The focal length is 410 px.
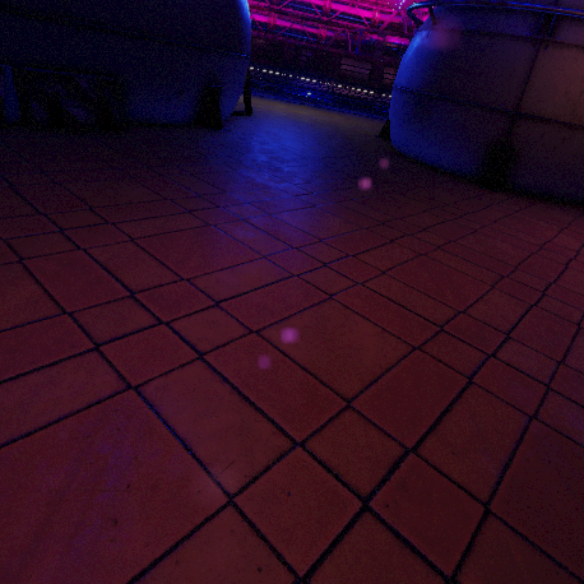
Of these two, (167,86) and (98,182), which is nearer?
(98,182)

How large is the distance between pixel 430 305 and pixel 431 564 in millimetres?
2296

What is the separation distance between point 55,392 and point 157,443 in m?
0.66

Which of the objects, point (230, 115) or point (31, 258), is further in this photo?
point (230, 115)

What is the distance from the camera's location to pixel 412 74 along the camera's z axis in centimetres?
993

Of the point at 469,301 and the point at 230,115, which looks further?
the point at 230,115

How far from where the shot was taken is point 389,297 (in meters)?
3.77

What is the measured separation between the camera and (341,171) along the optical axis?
795 centimetres

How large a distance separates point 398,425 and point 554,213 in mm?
7547

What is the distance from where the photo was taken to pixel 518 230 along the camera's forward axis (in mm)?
6346

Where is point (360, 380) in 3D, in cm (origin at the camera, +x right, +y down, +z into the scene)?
(46, 57, 275)

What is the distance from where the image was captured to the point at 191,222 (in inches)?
181

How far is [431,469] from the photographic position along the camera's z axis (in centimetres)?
222

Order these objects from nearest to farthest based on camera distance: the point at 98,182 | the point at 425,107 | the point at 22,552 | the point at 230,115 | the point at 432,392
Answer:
the point at 22,552 → the point at 432,392 → the point at 98,182 → the point at 425,107 → the point at 230,115

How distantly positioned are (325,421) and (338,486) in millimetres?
393

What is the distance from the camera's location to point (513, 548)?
6.27 feet

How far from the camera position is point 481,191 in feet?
27.7

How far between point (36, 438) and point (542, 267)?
5.44 meters

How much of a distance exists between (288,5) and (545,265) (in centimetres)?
4325

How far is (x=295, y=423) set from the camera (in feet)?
7.81

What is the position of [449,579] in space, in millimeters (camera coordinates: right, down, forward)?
(666, 1187, 1780)

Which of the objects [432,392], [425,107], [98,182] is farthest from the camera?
[425,107]

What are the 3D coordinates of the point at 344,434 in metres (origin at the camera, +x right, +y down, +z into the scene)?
(0.31, 0.78, 2.36)
